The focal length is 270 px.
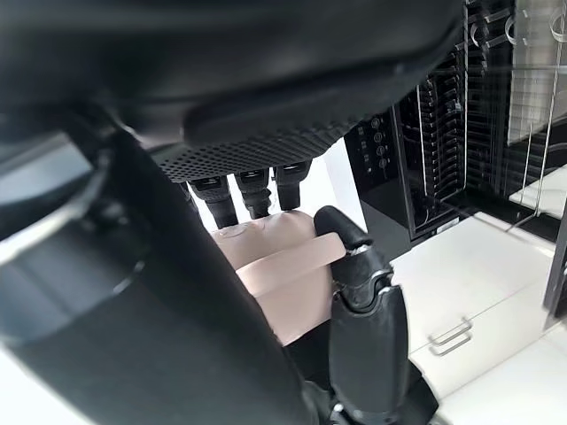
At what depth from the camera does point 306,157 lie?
8.7 cm

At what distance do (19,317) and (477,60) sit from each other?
0.573 meters

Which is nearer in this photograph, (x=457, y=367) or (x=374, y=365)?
(x=374, y=365)

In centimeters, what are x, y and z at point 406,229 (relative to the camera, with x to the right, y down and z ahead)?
(24.9, 1.7, 53.8)

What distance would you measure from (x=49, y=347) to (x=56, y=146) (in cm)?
3.1

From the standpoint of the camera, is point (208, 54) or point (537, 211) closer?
point (208, 54)

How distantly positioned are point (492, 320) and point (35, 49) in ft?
3.008

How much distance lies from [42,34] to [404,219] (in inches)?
22.19

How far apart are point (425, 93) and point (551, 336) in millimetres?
830

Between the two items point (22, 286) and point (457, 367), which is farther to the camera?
point (457, 367)

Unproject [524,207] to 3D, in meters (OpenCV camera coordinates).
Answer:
(0.478, -0.027, 0.526)

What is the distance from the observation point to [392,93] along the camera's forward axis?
0.197ft

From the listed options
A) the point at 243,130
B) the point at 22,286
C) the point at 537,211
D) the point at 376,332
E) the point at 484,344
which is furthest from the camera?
the point at 484,344

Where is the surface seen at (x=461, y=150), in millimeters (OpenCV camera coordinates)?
(324, -129, 484)

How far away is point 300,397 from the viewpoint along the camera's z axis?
0.259 feet

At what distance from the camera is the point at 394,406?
16.0cm

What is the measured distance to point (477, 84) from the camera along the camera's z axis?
434mm

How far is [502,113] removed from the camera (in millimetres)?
457

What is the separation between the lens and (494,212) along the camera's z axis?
0.536 metres

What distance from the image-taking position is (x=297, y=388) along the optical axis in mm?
77

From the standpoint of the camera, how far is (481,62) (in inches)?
16.32

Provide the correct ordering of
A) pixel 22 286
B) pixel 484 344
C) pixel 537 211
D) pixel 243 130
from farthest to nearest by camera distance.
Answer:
pixel 484 344 → pixel 537 211 → pixel 243 130 → pixel 22 286
